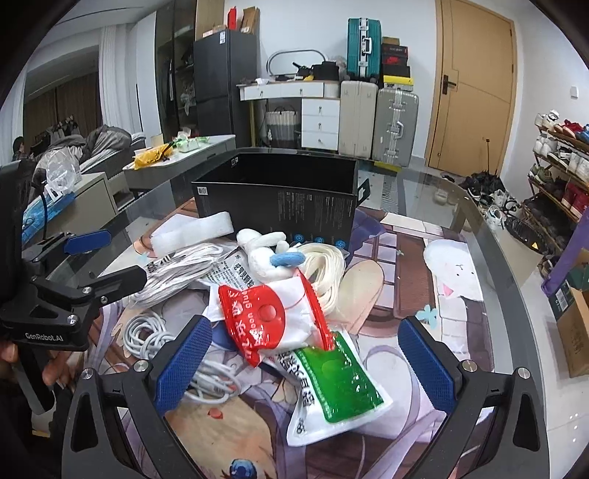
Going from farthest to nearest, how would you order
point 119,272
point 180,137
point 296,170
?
point 180,137 > point 296,170 > point 119,272

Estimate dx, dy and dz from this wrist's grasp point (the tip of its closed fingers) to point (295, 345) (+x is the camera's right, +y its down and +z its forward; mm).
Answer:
(-7, 21, 8)

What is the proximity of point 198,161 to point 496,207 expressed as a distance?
184.0cm

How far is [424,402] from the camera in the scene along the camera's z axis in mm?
121

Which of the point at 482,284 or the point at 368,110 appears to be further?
the point at 368,110

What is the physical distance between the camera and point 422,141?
1907 millimetres

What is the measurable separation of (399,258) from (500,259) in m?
0.189

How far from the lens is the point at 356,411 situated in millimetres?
111

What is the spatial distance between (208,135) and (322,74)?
1396mm

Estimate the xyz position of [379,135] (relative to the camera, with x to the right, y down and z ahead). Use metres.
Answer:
(0.623, -1.006, 1.641)

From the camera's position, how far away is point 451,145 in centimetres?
178.8

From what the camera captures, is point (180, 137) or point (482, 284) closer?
point (482, 284)

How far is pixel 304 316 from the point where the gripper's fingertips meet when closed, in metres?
0.013

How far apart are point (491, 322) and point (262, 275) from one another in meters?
0.234

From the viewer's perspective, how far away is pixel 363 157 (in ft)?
6.031

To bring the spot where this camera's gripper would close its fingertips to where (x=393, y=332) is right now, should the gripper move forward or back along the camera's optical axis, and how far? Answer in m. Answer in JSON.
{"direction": "forward", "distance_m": 0.041}

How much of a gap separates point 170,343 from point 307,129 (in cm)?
213.3

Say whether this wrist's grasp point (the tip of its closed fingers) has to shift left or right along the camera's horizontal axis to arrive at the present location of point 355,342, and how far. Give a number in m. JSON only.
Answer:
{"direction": "right", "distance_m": 0.038}

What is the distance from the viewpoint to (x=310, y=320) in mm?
141

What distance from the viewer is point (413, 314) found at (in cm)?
18.4

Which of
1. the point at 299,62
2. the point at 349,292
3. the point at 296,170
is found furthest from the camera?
the point at 299,62

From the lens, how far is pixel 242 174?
1.056ft

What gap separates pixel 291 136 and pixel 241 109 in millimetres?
644

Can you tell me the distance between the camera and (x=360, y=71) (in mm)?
1363

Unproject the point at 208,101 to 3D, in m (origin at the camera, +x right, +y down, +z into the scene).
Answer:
(-1.040, -1.648, 1.852)

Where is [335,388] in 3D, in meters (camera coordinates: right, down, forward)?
(0.019, 0.083, 0.123)

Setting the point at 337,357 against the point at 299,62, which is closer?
the point at 337,357
